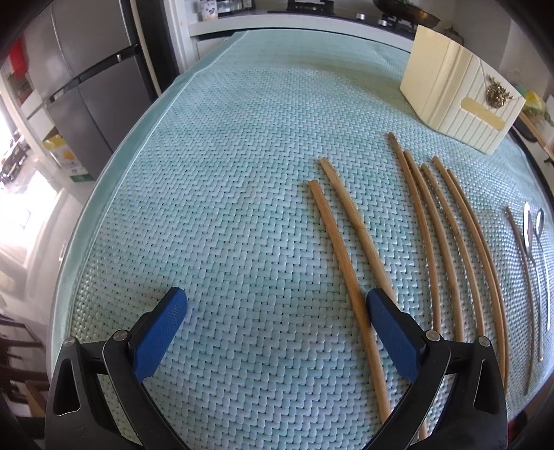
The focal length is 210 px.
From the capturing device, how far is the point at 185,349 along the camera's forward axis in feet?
0.318

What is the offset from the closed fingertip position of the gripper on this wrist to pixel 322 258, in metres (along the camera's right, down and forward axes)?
(0.028, -0.018, -0.008)

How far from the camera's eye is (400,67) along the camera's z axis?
0.322m

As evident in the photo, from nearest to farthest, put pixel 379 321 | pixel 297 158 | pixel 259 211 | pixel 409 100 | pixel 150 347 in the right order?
pixel 150 347, pixel 379 321, pixel 259 211, pixel 297 158, pixel 409 100

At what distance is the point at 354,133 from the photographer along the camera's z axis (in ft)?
0.584

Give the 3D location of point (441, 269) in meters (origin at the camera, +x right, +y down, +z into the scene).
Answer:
(0.117, 0.028, 0.115)

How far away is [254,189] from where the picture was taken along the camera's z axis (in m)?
0.146

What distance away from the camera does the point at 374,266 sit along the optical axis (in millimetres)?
118

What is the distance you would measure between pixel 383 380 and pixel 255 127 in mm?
215

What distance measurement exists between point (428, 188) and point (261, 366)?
177 millimetres

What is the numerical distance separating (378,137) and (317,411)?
0.731ft

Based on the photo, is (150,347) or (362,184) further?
(362,184)

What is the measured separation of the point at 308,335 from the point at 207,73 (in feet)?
1.179

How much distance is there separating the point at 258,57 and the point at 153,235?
0.347m

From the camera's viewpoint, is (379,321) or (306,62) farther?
(306,62)

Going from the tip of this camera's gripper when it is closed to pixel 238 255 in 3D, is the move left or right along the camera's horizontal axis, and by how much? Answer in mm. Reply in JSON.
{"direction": "left", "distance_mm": 21}

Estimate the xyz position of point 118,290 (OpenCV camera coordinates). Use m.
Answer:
(-0.104, 0.041, 0.110)

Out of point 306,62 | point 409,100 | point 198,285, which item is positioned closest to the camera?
point 198,285

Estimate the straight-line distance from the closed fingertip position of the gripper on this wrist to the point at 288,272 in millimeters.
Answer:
17

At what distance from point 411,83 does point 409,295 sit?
11.30 inches

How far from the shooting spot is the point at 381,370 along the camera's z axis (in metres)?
0.088

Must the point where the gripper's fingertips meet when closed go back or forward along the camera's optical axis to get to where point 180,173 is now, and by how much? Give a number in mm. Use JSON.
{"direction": "forward", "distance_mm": 26}

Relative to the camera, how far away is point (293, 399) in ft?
0.280

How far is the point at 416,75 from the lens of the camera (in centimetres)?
18.7

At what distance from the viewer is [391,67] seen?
30.8 centimetres

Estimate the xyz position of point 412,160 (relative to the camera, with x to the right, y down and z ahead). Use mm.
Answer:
(124, -62, 158)

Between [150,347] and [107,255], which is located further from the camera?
[107,255]
